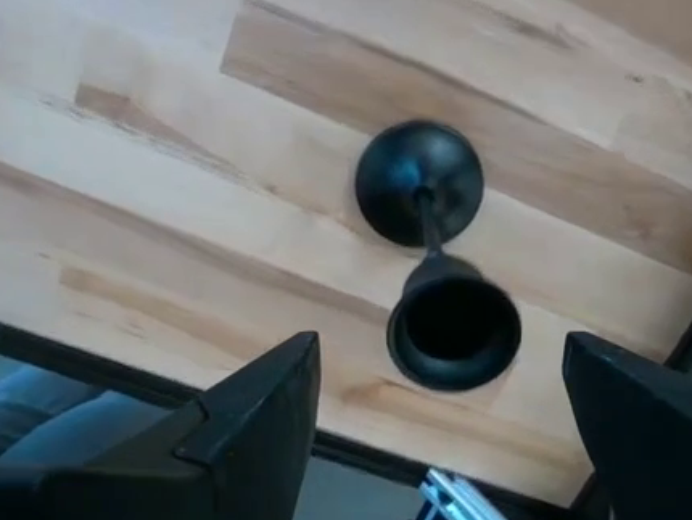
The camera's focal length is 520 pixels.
Q: In the left-right direction, how far is the black candle stick holder at x=454, y=324 from the fingers, in cm?
A: 0.3 centimeters right, roughly.
